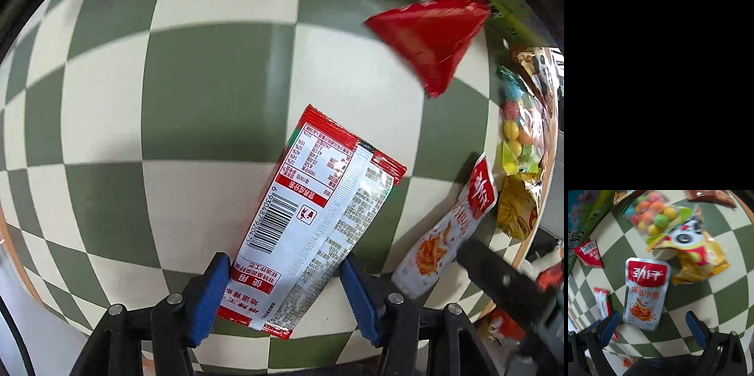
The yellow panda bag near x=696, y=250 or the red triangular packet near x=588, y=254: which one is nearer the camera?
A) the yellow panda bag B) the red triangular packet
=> A
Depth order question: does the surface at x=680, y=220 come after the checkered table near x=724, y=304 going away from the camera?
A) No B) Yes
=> A
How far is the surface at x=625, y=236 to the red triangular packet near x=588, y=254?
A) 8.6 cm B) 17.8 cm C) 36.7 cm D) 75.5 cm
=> A
